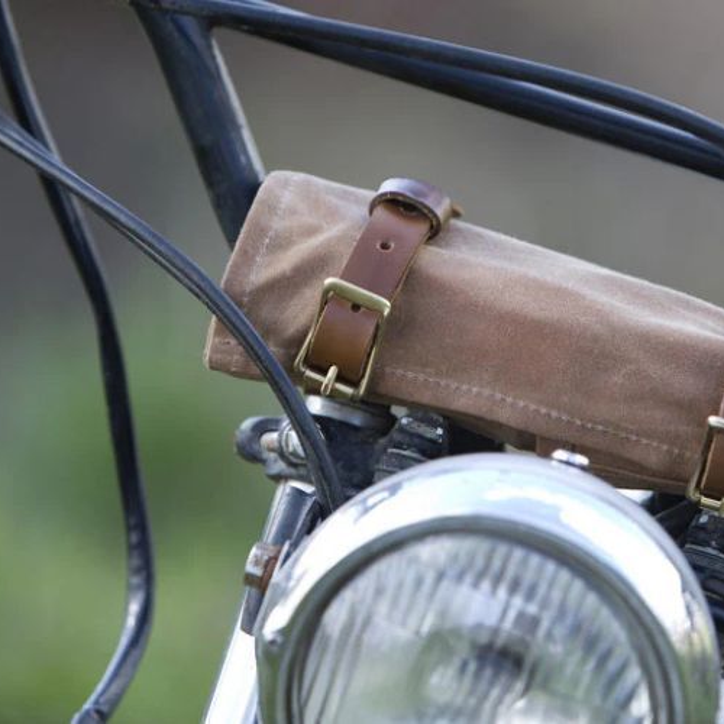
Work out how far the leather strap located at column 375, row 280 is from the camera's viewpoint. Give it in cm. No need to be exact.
87
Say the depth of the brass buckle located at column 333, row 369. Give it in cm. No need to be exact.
87
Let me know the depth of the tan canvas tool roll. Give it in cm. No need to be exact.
87
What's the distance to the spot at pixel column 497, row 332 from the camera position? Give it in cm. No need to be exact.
87
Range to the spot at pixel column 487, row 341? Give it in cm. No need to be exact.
87
